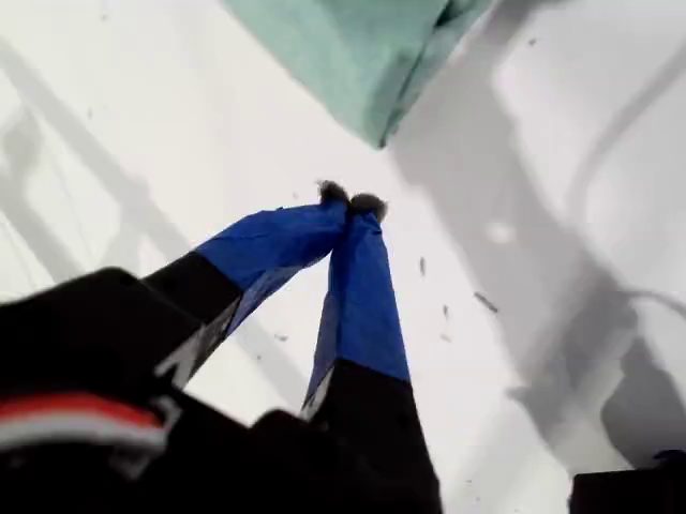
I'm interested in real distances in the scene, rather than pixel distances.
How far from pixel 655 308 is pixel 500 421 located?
11.8 cm

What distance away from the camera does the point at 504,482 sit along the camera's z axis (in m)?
0.347

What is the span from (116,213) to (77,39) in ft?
0.526

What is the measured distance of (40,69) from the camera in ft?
1.723

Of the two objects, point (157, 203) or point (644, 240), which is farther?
point (157, 203)

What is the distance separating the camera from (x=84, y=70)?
48.7 cm

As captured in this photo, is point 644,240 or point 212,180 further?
point 212,180

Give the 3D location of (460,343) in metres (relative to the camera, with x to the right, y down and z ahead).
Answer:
(0.077, 0.055, 0.337)

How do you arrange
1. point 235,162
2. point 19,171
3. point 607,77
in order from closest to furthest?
point 607,77 → point 235,162 → point 19,171

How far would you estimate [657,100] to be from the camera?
245 millimetres

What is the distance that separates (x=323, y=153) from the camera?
14.05 inches

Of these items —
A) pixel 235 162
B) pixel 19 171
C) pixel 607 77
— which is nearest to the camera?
pixel 607 77

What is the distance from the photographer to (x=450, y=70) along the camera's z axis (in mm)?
292

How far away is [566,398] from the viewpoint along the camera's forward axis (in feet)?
1.010

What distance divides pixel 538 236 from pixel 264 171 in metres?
0.200

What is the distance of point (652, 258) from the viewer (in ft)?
0.870

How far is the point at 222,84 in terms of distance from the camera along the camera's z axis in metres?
0.392

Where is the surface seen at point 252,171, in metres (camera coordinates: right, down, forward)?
(-0.066, -0.065, 0.397)

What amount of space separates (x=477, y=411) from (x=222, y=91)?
0.290 m

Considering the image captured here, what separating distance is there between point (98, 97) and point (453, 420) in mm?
414

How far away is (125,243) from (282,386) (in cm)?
21.6

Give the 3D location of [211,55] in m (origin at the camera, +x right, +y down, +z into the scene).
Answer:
(-0.095, -0.150, 0.391)
